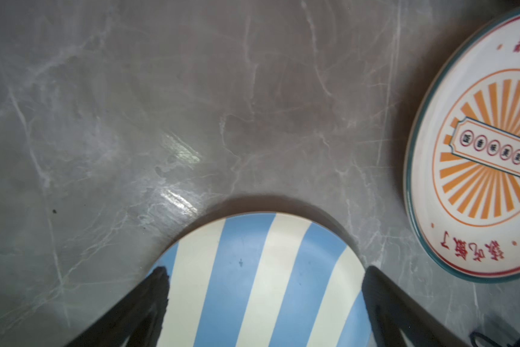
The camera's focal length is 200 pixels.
Input: Find the left/right offset of the plate at (483, 176) relative to the tips of the gripper.
Output: Right: 18.9 cm.
Input: What forward advance puts the fingertips level with the plate at (483, 176)?
Output: Roughly 8.8 cm.
